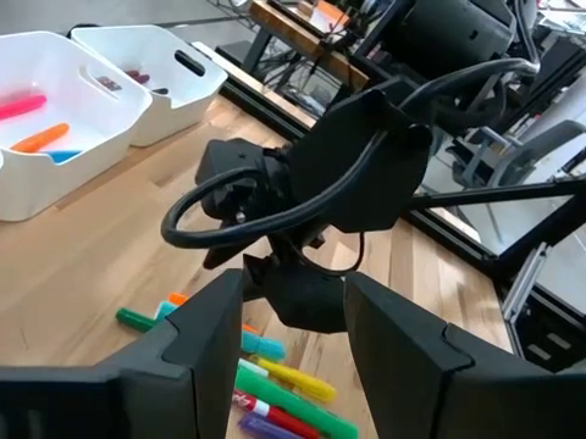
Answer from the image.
[request] What's the camera's distance to the white trays located at (18, 134) (cm)? Reply in plain English.
[reply] The camera is 38.1 centimeters from the white trays located at (18, 134).
[request] Depth of pixel (277, 350) from the viewer (cm)? Reply in plain English.
[reply] It's about 35.8 centimeters away.
[request] What's the range from the camera to pixel (108, 109) (cm)? Reply in plain English.
[reply] Roughly 43.4 centimeters from the viewpoint.
[request] Find out if pixel (431, 231) is farther than 200 centimeters from the camera
Return a boolean.
[reply] False
[request] Camera-wise, pixel (442, 110) or pixel (104, 281), which is closer? Reply in plain English.
[reply] That's pixel (442, 110).
